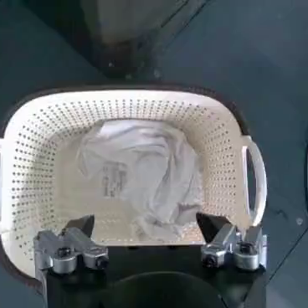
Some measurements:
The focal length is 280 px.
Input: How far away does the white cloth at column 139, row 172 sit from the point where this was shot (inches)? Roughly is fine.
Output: 21 inches.
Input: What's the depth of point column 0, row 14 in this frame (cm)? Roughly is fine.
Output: 61 centimeters.
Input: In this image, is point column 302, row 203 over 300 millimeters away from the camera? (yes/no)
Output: Yes.
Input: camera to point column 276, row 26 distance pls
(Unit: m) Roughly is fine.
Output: 0.59 meters.
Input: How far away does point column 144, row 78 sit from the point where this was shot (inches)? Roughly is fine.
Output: 23 inches.
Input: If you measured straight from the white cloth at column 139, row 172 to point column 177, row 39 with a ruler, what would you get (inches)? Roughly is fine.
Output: 11 inches.
